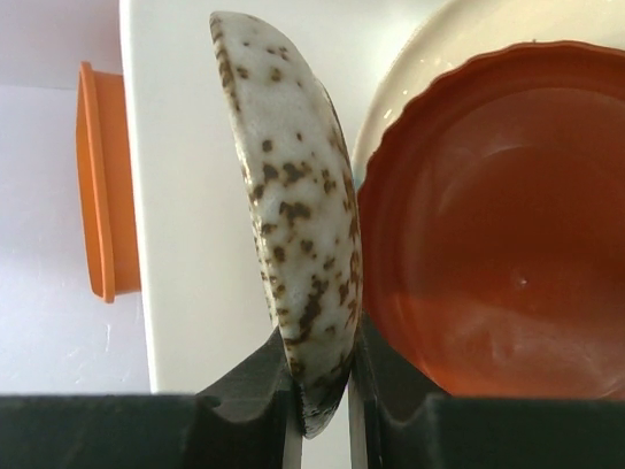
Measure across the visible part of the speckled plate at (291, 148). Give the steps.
Real size ≈ 7.7 cm
Opposite edges: (264, 22), (341, 395)
Size in pixels = √((341 − 264)² + (395 − 22)²) = 381 px
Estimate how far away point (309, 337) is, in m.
0.082
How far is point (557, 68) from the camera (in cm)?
15.1
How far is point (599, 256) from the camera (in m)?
0.156
